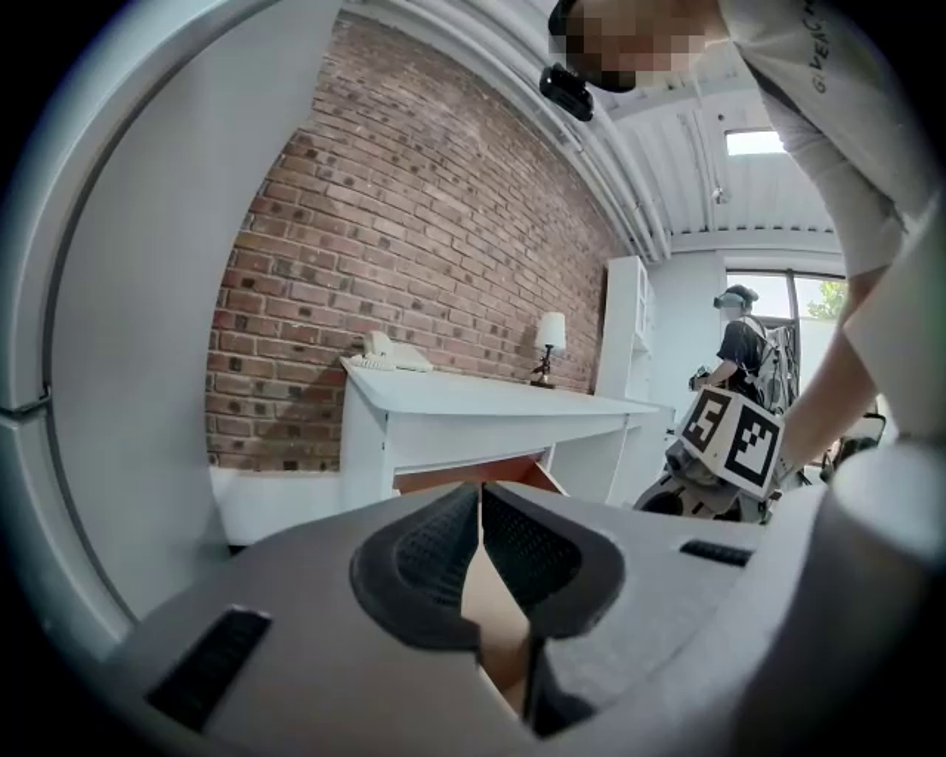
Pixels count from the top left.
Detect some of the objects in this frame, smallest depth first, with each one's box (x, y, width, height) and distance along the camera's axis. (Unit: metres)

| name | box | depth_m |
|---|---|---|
| white telephone | [352, 331, 81, 42] | 0.492 |
| table lamp | [531, 312, 35, 77] | 1.043 |
| white cabinet | [596, 257, 60, 144] | 1.504 |

